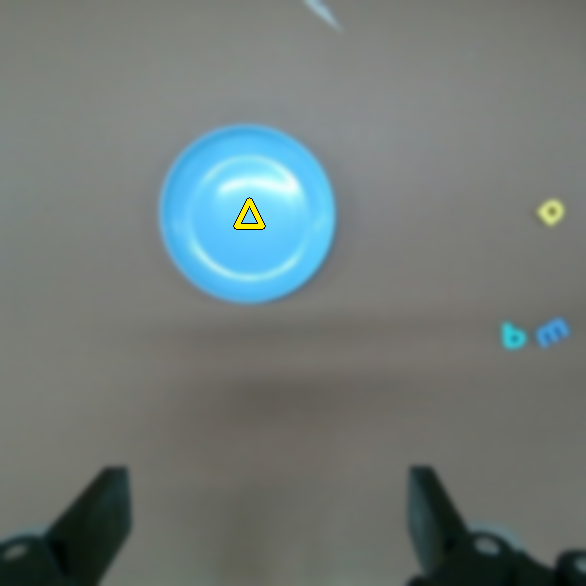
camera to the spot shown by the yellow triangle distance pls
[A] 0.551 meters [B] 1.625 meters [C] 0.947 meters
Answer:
[A] 0.551 meters
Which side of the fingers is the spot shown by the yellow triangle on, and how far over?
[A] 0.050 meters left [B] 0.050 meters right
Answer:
[A] 0.050 meters left
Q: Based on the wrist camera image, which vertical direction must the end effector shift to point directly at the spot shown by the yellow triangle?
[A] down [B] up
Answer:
[B] up
